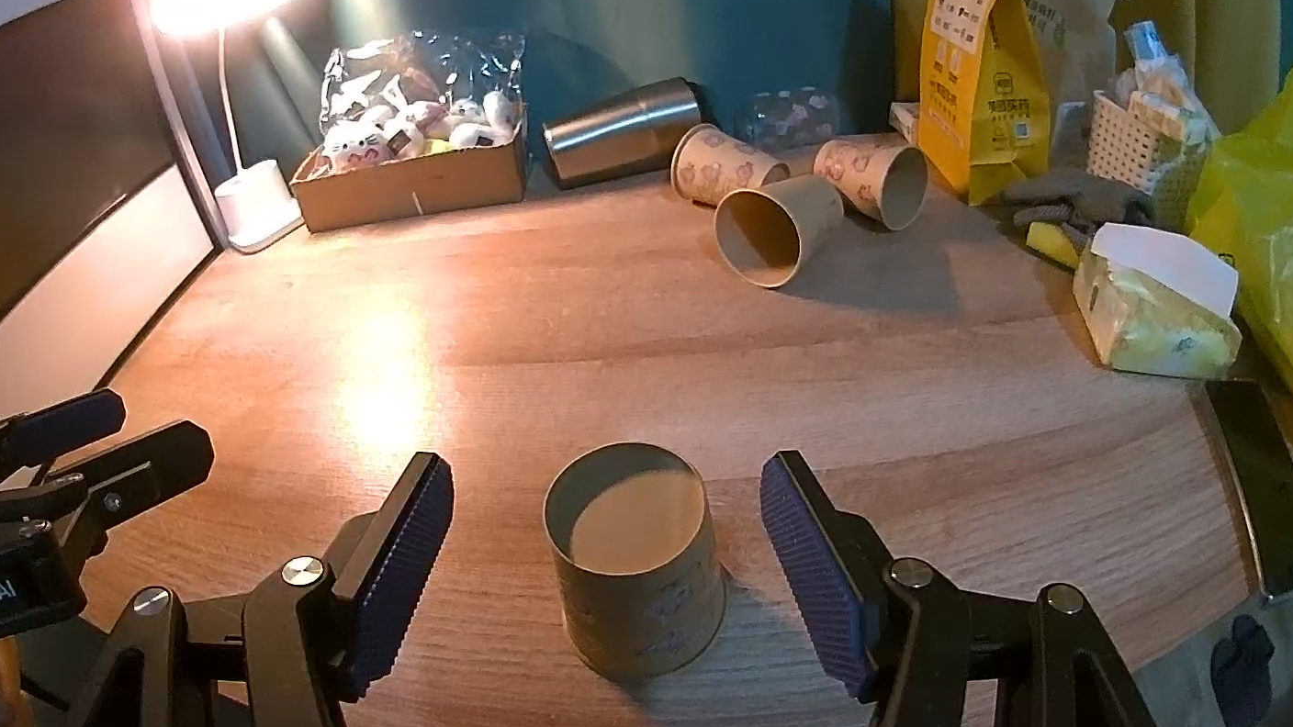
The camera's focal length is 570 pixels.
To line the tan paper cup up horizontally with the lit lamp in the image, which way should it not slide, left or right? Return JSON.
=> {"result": "right"}
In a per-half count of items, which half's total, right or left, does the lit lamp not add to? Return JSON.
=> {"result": "right"}
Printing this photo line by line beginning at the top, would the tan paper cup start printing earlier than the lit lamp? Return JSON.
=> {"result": "no"}
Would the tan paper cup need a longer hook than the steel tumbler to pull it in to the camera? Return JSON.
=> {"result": "no"}
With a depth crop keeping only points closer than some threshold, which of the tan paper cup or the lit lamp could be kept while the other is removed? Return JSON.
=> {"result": "the tan paper cup"}
